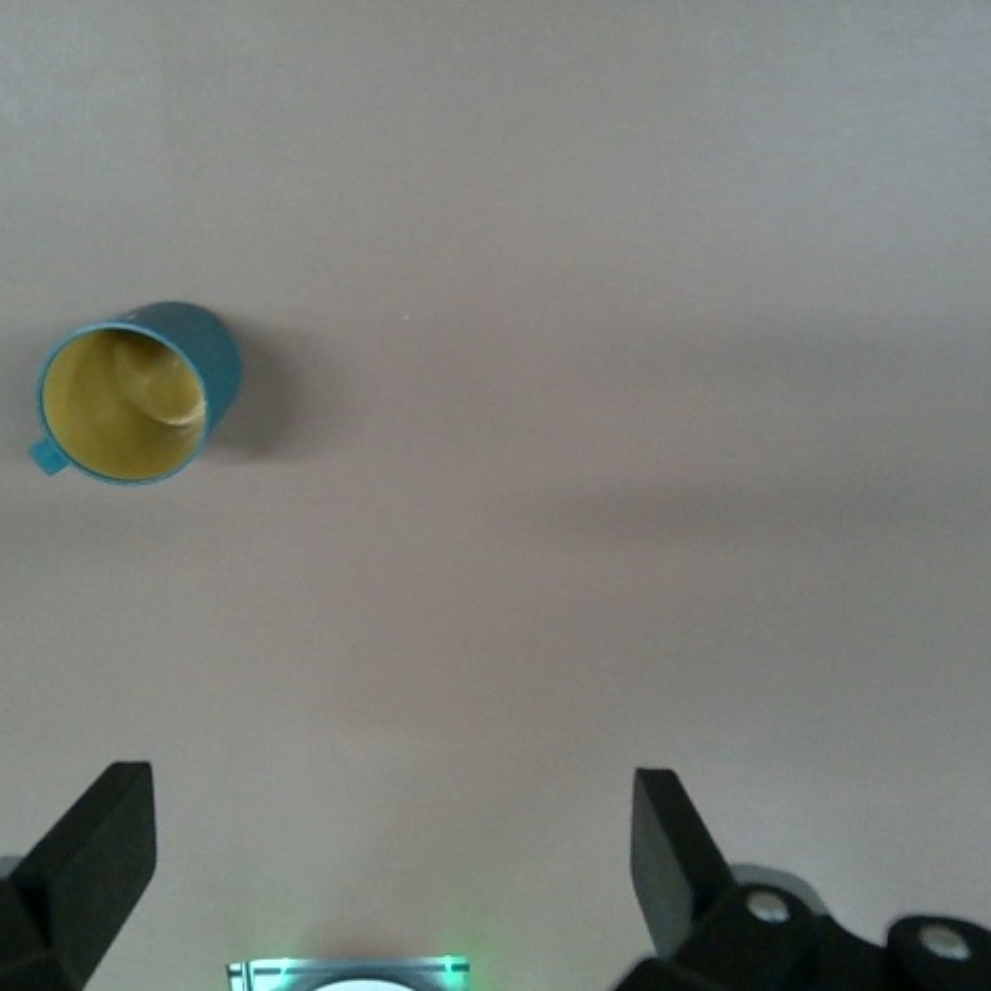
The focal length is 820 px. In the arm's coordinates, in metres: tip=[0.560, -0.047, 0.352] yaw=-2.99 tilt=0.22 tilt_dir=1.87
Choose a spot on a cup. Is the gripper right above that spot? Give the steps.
Cup: at (138, 389)
Where the gripper would land: (411, 399)
Gap right in the picture ~ -0.164 m
Gap up in the picture ~ 0.009 m
Picture right, in the arm's axes = (cos(yaw), sin(yaw)) = (cos(-2.99), sin(-2.99)) = (-0.989, -0.151)
Picture up, in the arm's axes = (-sin(yaw), cos(yaw)) = (0.151, -0.989)
Move = gap right * picture right + gap up * picture up = -0.164 * (-0.989, -0.151) + 0.009 * (0.151, -0.989) = (0.164, 0.016) m
Goal = tip + move = (0.560, -0.047) + (0.164, 0.016) = (0.724, -0.031) m
Length of the move = sqrt(0.164**2 + 0.016**2) = 0.165 m
Lined up (within 0.02 m)? 0.165 >= 0.02, so no
